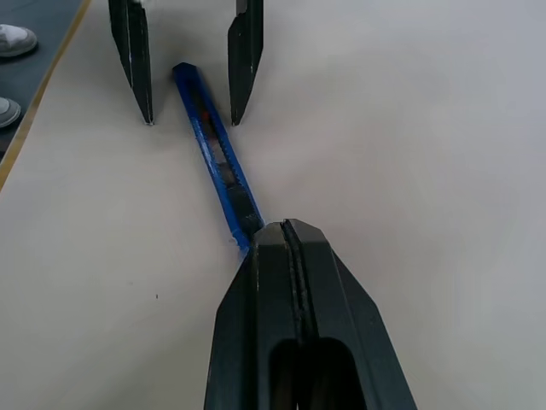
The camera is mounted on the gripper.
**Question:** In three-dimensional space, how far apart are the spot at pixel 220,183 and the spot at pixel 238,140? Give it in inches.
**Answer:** 1.3 inches

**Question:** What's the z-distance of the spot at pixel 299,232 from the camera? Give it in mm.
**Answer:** 79 millimeters

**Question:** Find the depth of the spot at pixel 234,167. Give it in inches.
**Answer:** 6.1 inches

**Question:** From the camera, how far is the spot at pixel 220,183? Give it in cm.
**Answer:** 14.7 centimeters

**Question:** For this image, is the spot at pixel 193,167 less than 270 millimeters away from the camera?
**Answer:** Yes

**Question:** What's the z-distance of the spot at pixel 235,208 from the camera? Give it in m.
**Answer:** 0.139 meters

